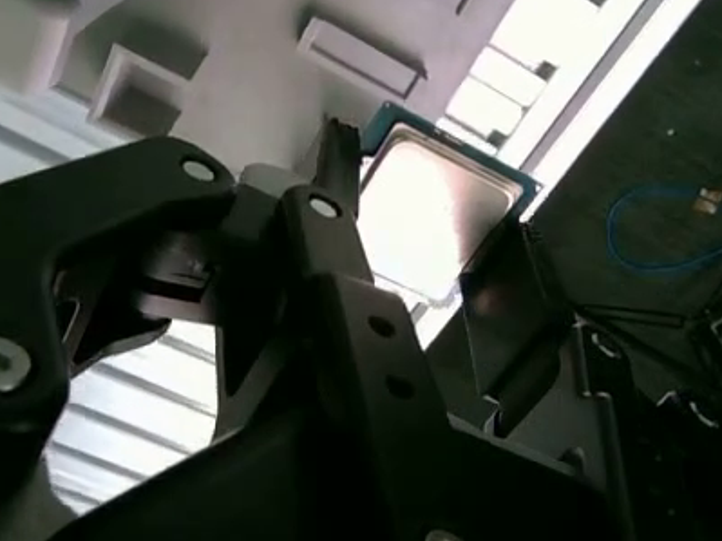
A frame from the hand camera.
- the point at [659, 484] camera depth (centimetres): 8.6
- depth to the cpu at [429, 205] (centimetres): 14.5
- true distance the point at [659, 484] to the cpu at [429, 205] (centimetres): 7.4
- distance from camera to the point at [60, 125] (centimetres): 35.1
- depth separation the point at [138, 308] to the point at [422, 53] (centimetres): 21.5
